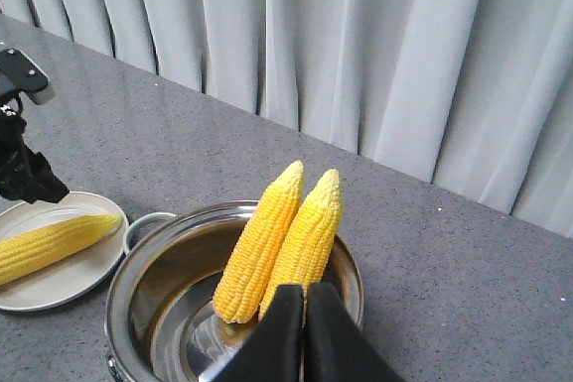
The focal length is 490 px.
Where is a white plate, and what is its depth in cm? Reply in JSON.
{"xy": [50, 287], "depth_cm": 60.3}
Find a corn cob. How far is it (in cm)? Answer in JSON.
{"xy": [303, 256], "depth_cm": 47.9}
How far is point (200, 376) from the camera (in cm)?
49.7
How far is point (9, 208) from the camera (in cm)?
66.8
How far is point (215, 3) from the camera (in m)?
0.786
